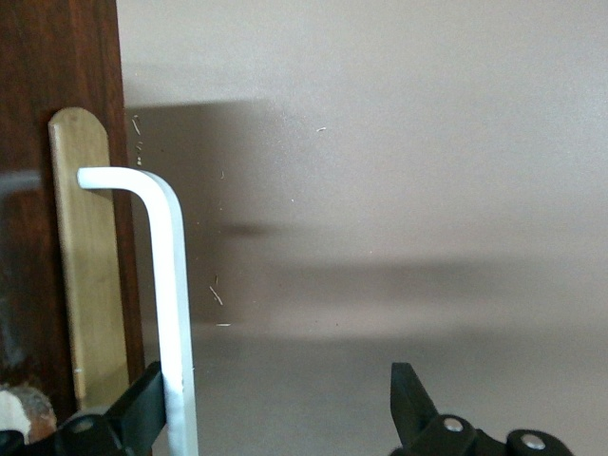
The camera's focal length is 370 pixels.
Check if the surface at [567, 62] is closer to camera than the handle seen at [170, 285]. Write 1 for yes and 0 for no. 0
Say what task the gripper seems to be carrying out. The gripper seems to be positioned to grasp or pull the white handle.
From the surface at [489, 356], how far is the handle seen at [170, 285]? About 24.7 cm.
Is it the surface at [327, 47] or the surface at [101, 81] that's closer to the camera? The surface at [101, 81], I think.
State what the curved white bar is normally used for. It is normally used as a handle for pulling something open or closed.
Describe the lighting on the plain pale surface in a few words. Uneven, with soft shadows.
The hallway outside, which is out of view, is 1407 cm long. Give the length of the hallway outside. The hallway outside is 1407 cm long.
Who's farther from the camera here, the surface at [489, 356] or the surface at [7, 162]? That's the surface at [489, 356].
